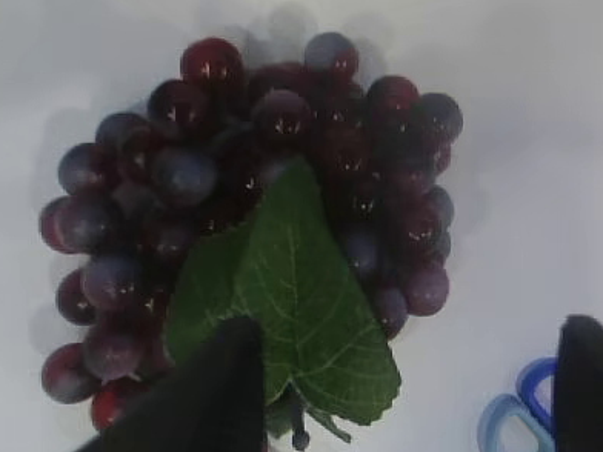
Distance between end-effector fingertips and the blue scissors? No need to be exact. 0.19 m.
